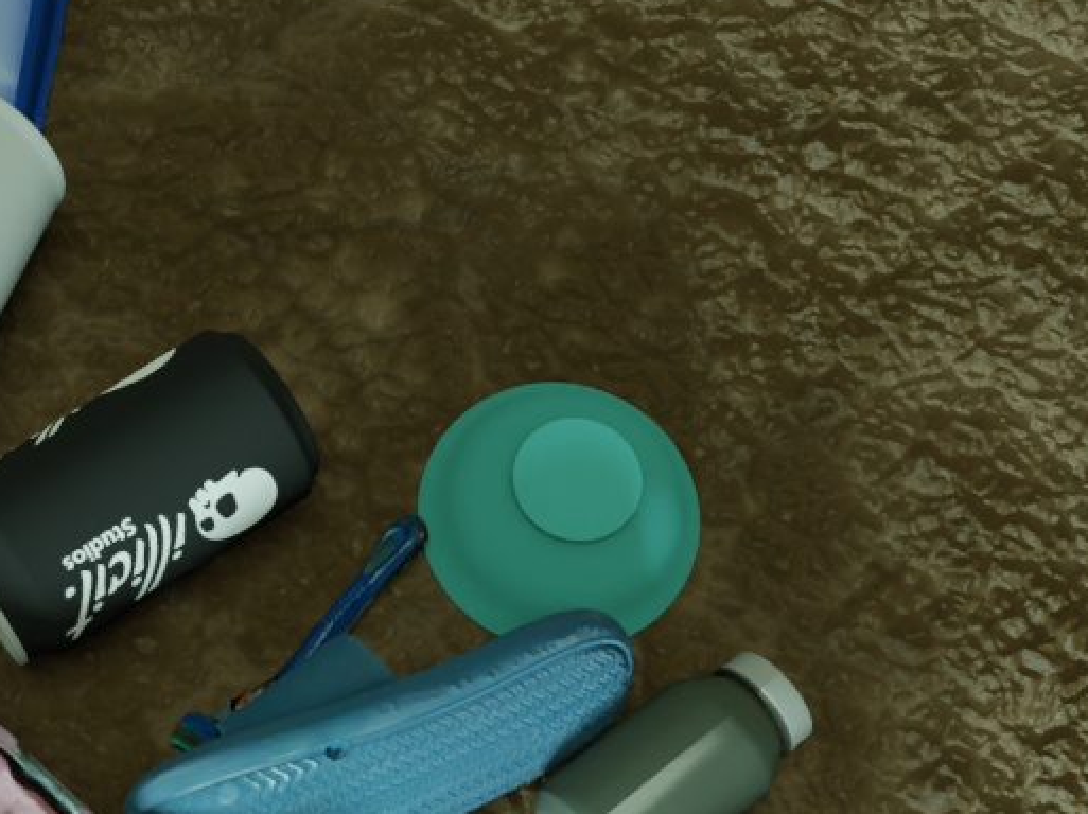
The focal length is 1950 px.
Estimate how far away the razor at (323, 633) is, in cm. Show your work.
Opposite edges: (179, 749), (424, 524)
True size parallel to the image plane ≈ 13.8 cm
Size in pixels = √((424 − 179)² + (749 − 524)²) = 333 px
Distance = focal length × true size ÷ size in pixels = 1950 × 13.8 ÷ 333 = 80.8 cm
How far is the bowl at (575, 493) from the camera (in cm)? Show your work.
Opposite edges: (417, 507), (700, 509)
True size parallel to the image plane ≈ 11.8 cm
Size in pixels = √((700 − 417)² + (509 − 507)²) = 283 px
Distance = focal length × true size ÷ size in pixels = 1950 × 11.8 ÷ 283 = 81.3 cm
